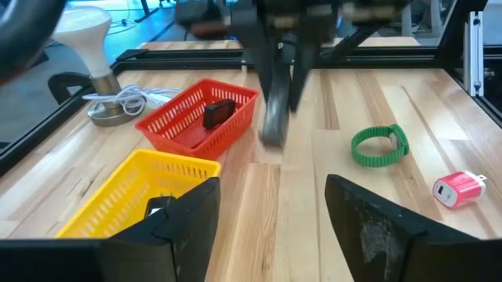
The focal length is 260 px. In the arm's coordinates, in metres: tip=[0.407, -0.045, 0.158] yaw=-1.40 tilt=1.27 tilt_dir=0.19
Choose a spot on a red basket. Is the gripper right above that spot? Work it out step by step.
Red basket: pixel (196, 117)
Going straight down, the gripper lands: below the image
Offset right in the image ≈ -0.115 m
Offset up in the image ≈ 0.294 m
Image right, in the arm's axes = (cos(yaw), sin(yaw)) = (cos(-1.40), sin(-1.40)) = (0.170, -0.985)
Image up, in the arm's axes = (-sin(yaw), cos(yaw)) = (0.985, 0.170)
Move = offset right * image right + offset up * image up = -0.115 * (0.170, -0.985) + 0.294 * (0.985, 0.170) = (0.270, 0.163) m
New position = tip + move = (0.407, -0.045) + (0.270, 0.163) = (0.677, 0.118) m
Length of the move = sqrt(0.270^2 + 0.163^2) = 0.315 m
Lined up (within 0.02 m)? 0.315 >= 0.02, so no
